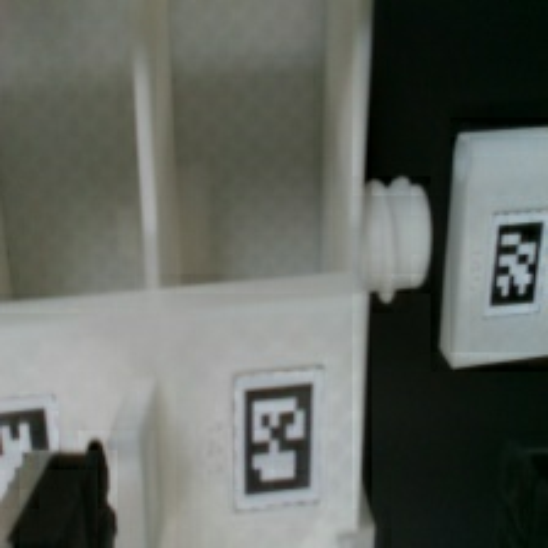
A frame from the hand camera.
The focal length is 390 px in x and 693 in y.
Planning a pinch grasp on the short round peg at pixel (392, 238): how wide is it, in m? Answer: Probably around 0.023 m.
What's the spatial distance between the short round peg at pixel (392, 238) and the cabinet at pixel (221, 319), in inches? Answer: I get 2.3 in.
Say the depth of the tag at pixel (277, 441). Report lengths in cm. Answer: Depth: 12.7 cm.
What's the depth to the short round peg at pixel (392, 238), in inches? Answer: Somewhere near 5.1 in.
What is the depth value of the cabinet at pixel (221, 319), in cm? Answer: 11.9 cm, roughly.
